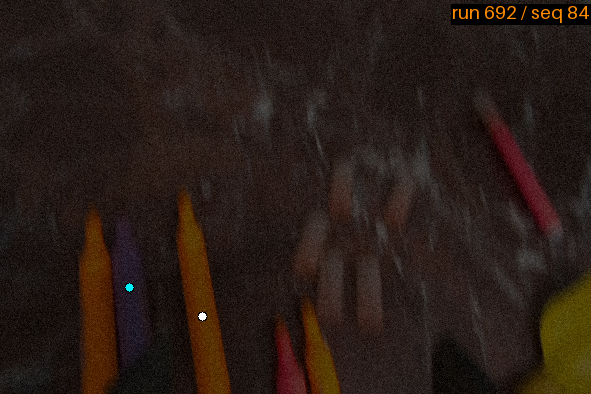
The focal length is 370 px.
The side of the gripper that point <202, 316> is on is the left.
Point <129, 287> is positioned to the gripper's left.
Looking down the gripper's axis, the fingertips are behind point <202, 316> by 7.6 centimeters.
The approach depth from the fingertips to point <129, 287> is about 7.9 centimeters.
